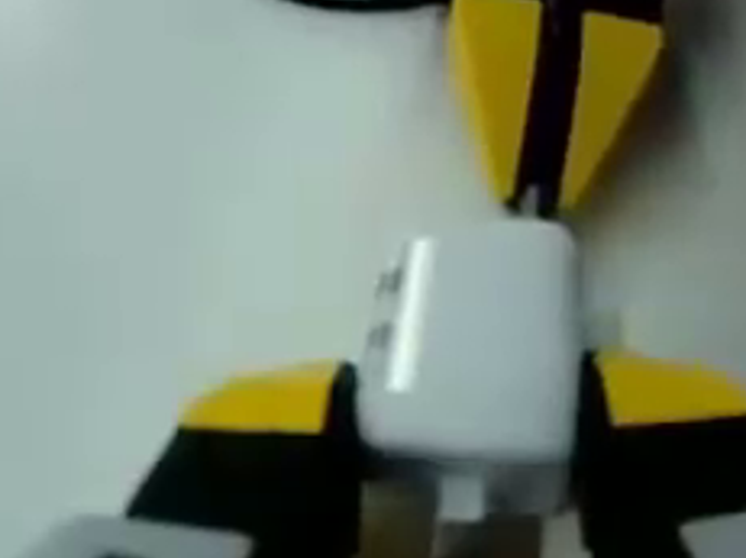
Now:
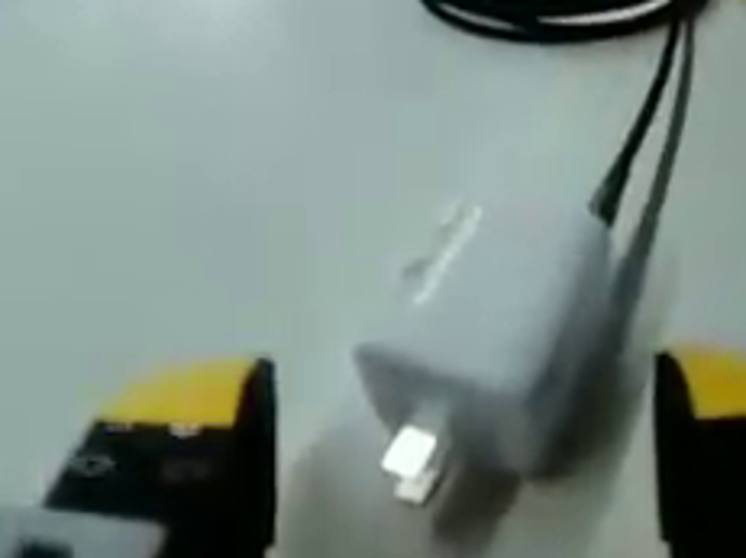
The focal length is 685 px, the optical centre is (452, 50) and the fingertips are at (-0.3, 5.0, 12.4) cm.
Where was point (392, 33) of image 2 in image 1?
[214, 10]
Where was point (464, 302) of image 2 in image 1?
[451, 371]
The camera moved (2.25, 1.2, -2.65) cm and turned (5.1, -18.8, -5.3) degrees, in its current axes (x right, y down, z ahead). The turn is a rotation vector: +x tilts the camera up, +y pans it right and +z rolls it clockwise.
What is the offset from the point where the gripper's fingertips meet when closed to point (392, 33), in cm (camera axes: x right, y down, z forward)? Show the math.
In image 1: (214, 10)
Lens distortion: too large to triangulate
Depth ≈ 29.6 cm
Right of the camera = (x - centre x) * depth / focal length = (392 - 452) * 29.6 / 685 = -2.6 cm
Down from the camera = (y - centre y) * depth / focal length = (33 - 50) * 29.6 / 685 = -0.7 cm
From the fingertips = (right, down, depth) - fingertips = (-2.6, -0.7, 29.6) - (-0.3, 5.0, 12.4) = (-2.3, -5.7, 17.2) cm
Between the fingers? no
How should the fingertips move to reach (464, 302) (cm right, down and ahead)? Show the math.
In image 1: (451, 371)
Lens distortion: significant, but it mostly cancels in the depth
With the camera's turn undone = (451, 371) rotated by (-5.1, 18.8, 5.3) degrees = (653, 477)
Shift in x = 653 - 464 = 189 px
Pixels from centre = 653 - 452 = 201 px
Depth = (focal length * move right - pixels from centre * move ahead) / shift = (685 * 2.25 - 201 * (-2.65)) / 189 = (1541.25 - (-532.65)) / 189 = 2073.9 / 189 = 11.0 cm
Right of the camera ≈ 0.2 cm
Down from the camera ≈ 4.3 cm
From the fingertips = (right, down, depth) - fingertips = (0.2, 4.3, 11.0) - (-0.3, 5.0, 12.4) = (0.5, -0.7, -1.4) cm
Between the fingers? yes
